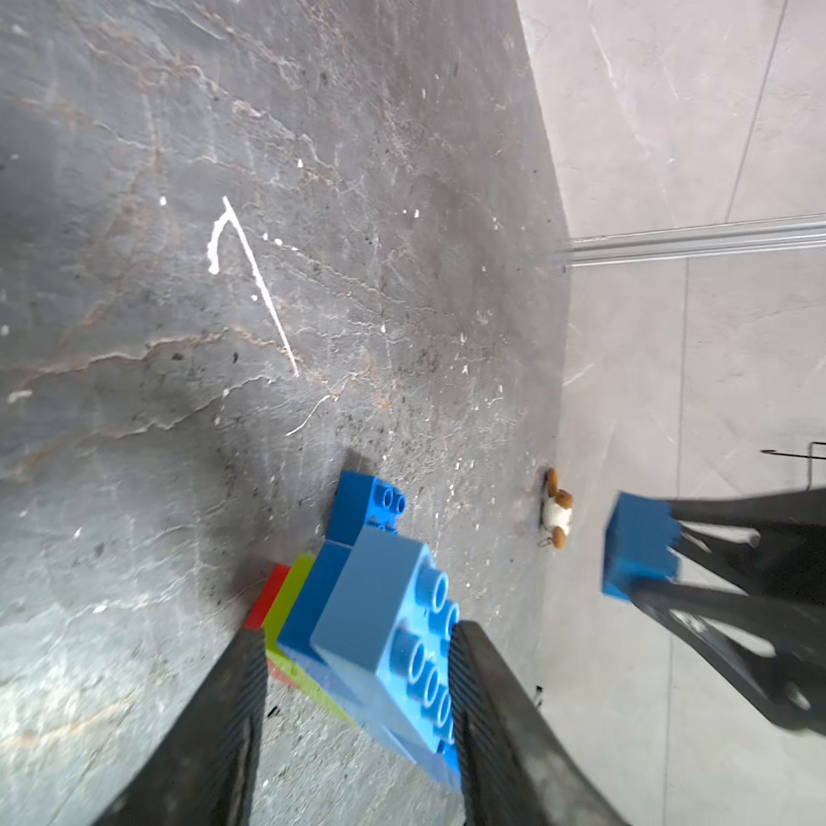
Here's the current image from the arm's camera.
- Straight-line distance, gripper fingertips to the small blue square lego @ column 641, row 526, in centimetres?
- 15.8 centimetres
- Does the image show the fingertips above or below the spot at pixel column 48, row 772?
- above
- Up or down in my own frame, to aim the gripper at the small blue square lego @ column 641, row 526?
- down
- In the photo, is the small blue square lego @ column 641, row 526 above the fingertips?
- yes
